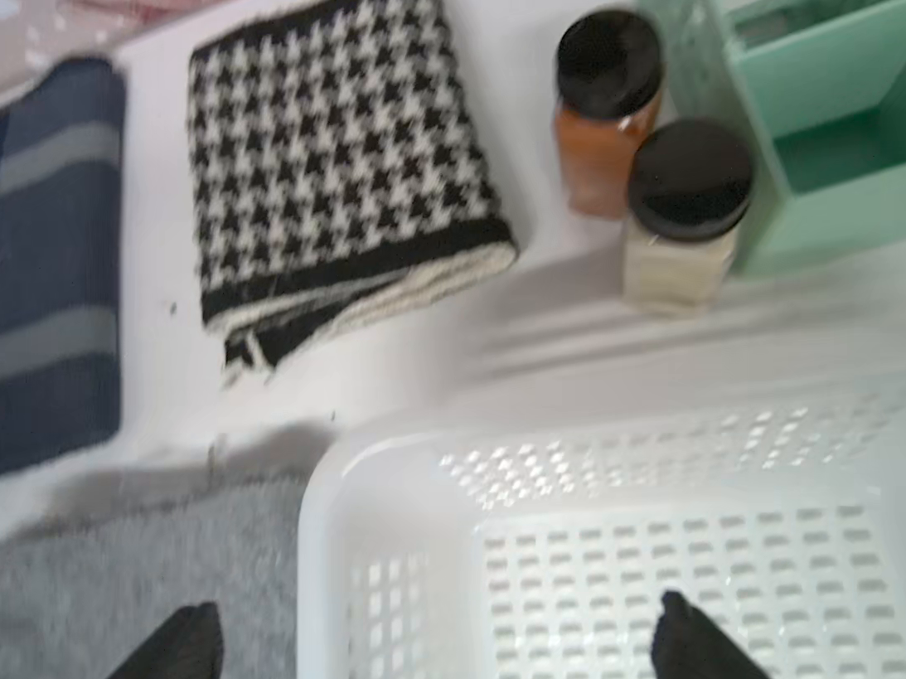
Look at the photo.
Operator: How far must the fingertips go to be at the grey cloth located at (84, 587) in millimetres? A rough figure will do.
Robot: 290 millimetres
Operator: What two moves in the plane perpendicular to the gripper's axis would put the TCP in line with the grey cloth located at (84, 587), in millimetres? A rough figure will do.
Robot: 188 millimetres to the left and 168 millimetres down
